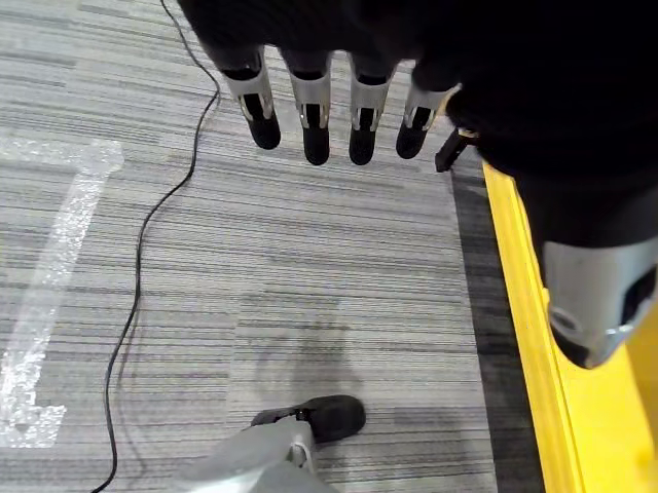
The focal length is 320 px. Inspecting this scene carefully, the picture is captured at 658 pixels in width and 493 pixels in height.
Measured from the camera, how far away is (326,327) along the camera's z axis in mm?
587

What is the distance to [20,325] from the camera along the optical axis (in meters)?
0.50

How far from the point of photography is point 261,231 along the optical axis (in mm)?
629

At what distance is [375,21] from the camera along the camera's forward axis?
44 millimetres

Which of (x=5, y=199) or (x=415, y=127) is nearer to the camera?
(x=415, y=127)

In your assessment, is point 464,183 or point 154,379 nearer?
point 154,379

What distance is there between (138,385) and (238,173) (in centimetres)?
43.0

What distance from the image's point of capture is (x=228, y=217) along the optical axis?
2.062ft

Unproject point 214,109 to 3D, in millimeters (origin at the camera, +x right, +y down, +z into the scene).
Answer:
(-268, -342, 716)

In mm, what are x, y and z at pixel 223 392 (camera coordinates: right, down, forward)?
(-182, 215, 523)

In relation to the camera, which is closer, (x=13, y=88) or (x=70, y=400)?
(x=70, y=400)

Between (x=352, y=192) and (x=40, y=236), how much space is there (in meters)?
0.58

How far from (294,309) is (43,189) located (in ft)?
1.67

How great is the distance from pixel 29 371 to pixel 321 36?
0.67 metres

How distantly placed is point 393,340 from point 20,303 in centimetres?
62.7

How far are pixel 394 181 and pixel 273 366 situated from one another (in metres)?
0.49

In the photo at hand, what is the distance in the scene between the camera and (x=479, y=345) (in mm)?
615

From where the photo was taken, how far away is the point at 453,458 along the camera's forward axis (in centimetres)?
54.2

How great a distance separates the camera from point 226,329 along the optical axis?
1.843 ft

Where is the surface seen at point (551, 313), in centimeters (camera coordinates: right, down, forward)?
(5.7, 1.4, 8.3)

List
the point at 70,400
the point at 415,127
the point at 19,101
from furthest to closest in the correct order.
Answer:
the point at 19,101
the point at 70,400
the point at 415,127

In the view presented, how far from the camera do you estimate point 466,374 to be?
1.957 ft

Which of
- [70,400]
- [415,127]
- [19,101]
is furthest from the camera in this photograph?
[19,101]
